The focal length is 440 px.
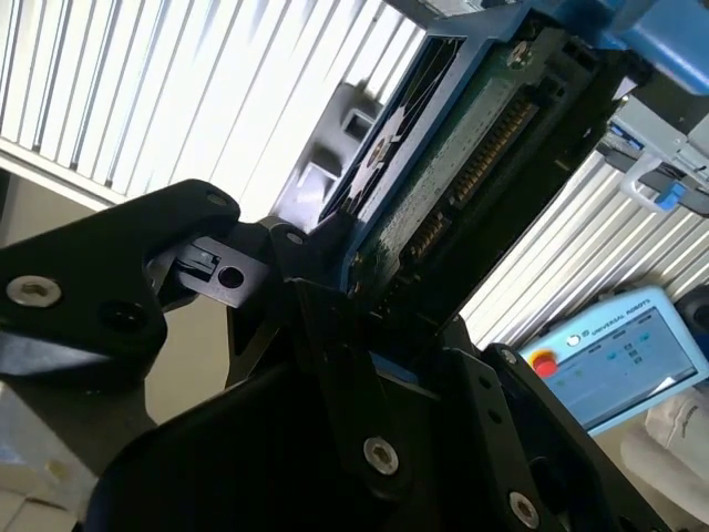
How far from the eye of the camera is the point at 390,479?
0.211ft

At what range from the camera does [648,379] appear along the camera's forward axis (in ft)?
2.033

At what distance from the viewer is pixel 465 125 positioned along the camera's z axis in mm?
108

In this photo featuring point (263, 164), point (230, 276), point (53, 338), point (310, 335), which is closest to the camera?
point (53, 338)

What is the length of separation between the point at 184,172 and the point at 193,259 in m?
0.440

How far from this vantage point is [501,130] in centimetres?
9.7

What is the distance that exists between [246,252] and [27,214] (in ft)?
5.850

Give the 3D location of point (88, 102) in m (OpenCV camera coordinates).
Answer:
(-0.283, -0.173, 0.465)

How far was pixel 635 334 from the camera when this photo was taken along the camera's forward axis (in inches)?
22.74

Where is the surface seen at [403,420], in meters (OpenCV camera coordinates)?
(0.010, 0.031, 0.088)

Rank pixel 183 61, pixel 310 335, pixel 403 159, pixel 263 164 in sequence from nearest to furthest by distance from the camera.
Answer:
pixel 310 335 → pixel 403 159 → pixel 183 61 → pixel 263 164

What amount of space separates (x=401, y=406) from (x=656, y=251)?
1.914 feet

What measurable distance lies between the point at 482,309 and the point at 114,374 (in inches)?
22.37

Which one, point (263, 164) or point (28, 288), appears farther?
point (263, 164)

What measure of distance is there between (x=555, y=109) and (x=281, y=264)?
0.070m

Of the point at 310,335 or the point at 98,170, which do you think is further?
the point at 98,170

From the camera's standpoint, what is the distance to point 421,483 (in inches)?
2.96

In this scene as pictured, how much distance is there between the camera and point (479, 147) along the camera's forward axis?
9.9 cm

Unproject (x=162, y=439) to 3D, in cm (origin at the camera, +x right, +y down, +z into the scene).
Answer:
(-2.7, 2.5, 6.1)

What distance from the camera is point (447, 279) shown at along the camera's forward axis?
10.8cm

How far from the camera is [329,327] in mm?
89

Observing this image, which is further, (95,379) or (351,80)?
(351,80)
